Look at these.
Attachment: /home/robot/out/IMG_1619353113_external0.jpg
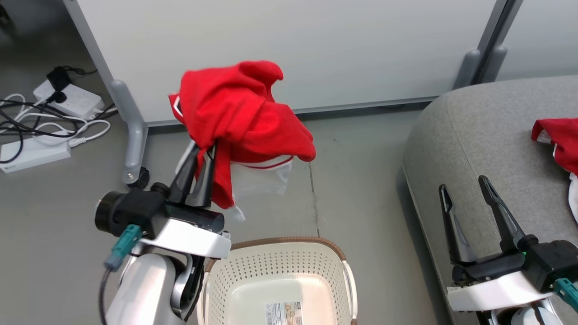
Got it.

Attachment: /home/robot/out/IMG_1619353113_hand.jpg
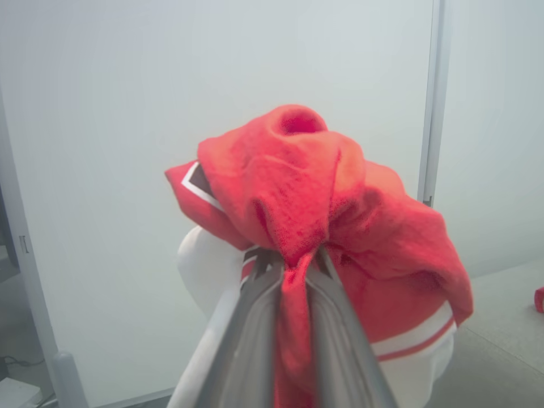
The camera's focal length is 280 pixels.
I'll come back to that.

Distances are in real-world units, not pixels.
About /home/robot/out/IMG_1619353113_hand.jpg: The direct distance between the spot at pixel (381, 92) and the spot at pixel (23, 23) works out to 68.5cm.
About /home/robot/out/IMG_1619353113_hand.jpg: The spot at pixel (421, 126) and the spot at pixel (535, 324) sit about 50.7cm from each other.
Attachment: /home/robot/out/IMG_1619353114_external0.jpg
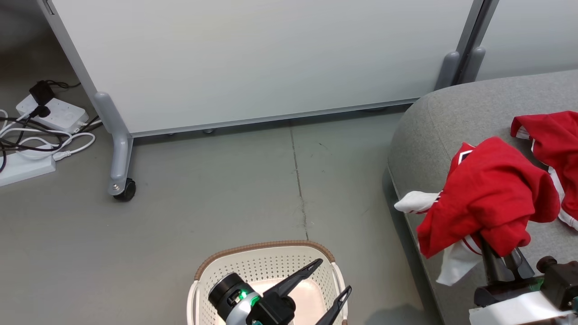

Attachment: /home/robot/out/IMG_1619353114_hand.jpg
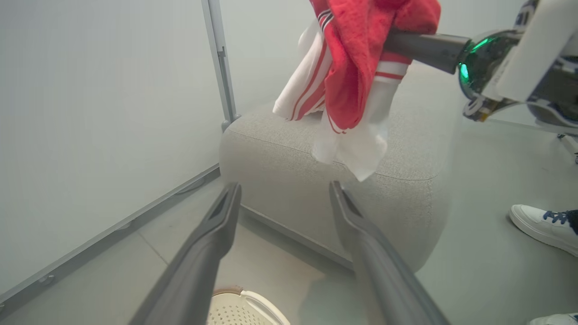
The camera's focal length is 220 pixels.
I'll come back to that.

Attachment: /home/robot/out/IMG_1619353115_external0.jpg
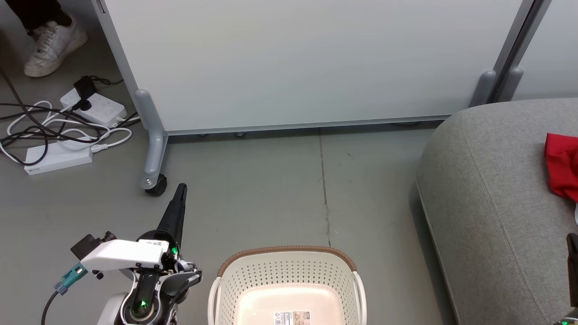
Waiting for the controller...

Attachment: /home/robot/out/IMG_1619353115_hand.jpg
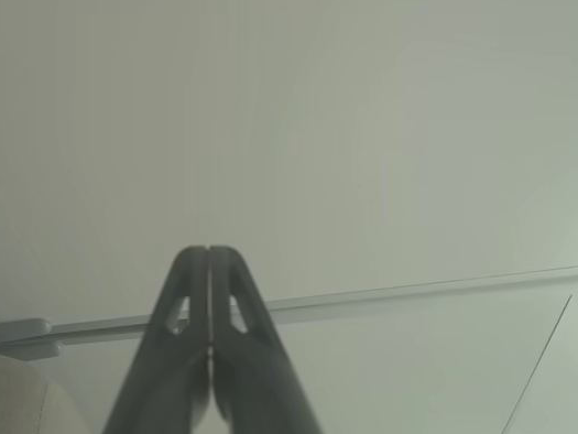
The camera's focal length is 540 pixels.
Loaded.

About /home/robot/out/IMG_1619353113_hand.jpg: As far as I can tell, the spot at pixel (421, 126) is 70.9cm from the camera.
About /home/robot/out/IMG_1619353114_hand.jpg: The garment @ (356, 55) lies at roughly 14.3cm from the camera.
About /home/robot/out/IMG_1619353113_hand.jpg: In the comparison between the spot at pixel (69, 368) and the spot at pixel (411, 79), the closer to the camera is the spot at pixel (69, 368).
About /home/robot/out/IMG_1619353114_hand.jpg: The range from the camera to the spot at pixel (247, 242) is 61.4cm.
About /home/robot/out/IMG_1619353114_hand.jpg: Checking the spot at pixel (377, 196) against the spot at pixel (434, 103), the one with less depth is the spot at pixel (377, 196).
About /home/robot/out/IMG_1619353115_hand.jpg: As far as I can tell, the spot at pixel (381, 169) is 75.7cm from the camera.
